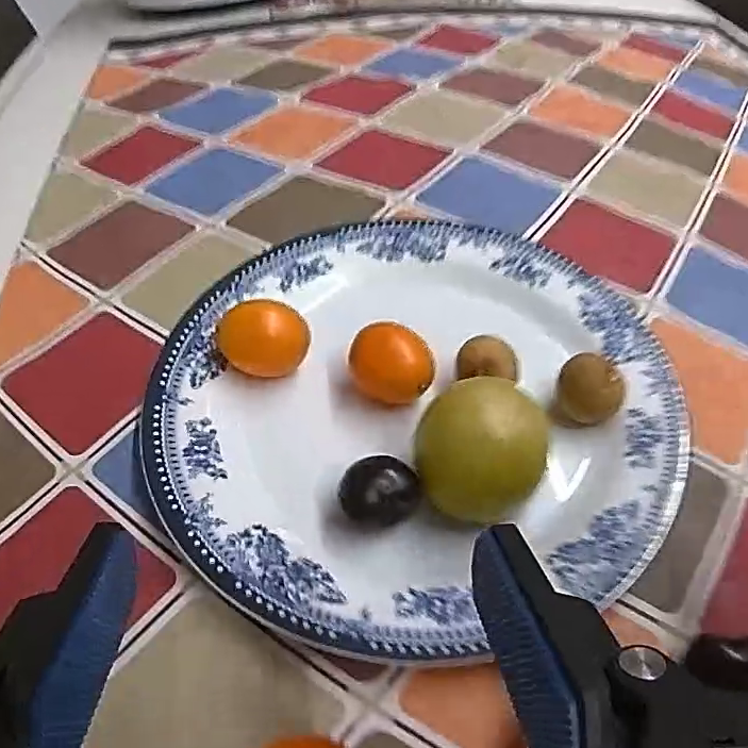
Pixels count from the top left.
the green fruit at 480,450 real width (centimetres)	4.7
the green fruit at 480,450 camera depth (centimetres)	20.1
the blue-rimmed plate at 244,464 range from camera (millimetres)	245
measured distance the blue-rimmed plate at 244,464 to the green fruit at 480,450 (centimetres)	9.1
